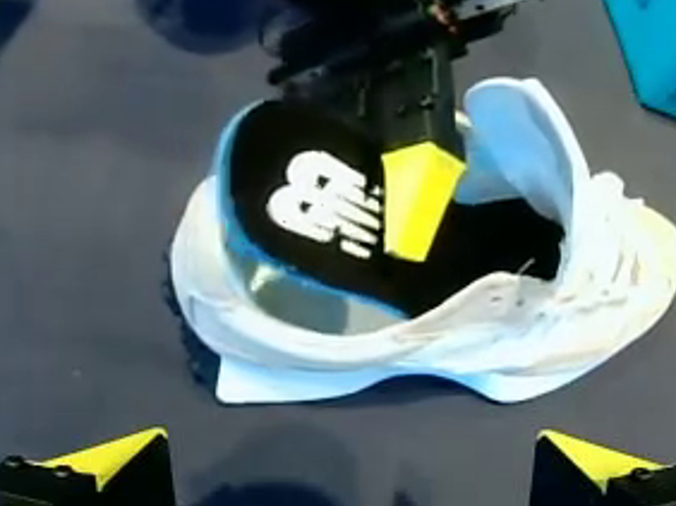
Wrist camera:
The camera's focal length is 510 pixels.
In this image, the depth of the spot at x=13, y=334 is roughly 25.8 cm.
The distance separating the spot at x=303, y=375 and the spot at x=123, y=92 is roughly 24.7 cm.
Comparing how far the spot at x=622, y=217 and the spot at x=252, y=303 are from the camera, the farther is the spot at x=622, y=217.
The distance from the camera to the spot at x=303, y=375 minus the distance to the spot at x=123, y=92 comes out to -9.5 cm.
